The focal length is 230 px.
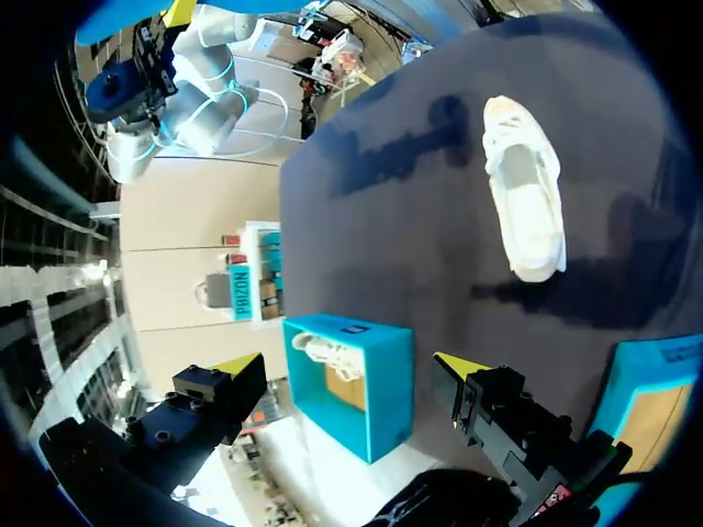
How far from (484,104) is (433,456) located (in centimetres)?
76.0

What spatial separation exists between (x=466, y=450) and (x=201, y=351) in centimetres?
243.3

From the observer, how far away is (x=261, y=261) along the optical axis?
180.0 centimetres

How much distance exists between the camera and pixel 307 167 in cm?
78.0

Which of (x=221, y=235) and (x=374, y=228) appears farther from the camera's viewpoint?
(x=221, y=235)

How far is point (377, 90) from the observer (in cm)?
48.8

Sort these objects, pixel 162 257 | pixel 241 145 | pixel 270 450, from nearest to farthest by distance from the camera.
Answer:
pixel 162 257 < pixel 241 145 < pixel 270 450

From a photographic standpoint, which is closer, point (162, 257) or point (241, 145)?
point (162, 257)

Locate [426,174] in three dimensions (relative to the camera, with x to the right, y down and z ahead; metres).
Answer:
(0.152, -0.188, 0.414)

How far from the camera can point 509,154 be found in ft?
0.65

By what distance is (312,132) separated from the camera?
87.41 inches

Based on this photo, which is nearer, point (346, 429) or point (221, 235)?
point (346, 429)

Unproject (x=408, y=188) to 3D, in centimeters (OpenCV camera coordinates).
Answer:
(12.2, -16.9, 45.3)

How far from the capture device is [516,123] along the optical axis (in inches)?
7.99

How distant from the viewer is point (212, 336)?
200.8 centimetres

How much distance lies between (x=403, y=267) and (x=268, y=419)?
4390mm

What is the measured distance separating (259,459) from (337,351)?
7466 mm

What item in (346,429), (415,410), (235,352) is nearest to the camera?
(415,410)

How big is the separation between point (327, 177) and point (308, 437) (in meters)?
3.71

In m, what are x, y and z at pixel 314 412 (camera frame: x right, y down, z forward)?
(-0.106, 0.436, 0.606)

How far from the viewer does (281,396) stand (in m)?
3.56

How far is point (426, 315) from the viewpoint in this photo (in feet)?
1.43

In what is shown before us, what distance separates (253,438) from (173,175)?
6.69 m
